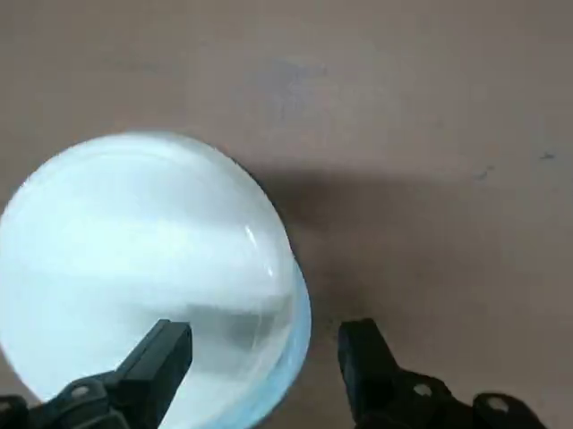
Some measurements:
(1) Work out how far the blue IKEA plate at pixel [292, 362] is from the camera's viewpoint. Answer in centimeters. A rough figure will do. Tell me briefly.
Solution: Looks like 22 centimeters.
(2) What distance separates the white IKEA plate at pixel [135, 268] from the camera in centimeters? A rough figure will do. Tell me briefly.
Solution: Somewhere near 16 centimeters.
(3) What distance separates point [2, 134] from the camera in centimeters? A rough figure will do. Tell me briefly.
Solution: Somewhere near 21 centimeters.
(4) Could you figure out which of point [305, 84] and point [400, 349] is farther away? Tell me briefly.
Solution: Point [400, 349].
